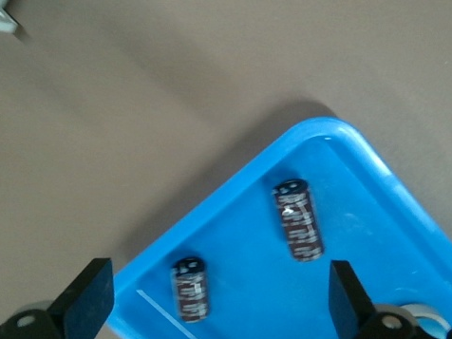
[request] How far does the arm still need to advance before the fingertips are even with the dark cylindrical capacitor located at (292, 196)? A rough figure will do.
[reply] The fingertips would draw level with the dark cylindrical capacitor located at (292, 196) after a forward move of 11 centimetres.
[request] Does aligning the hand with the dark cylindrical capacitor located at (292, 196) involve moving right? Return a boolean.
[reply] true
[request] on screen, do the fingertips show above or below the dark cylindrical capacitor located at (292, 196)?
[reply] The fingertips appear below the dark cylindrical capacitor located at (292, 196) in the image.
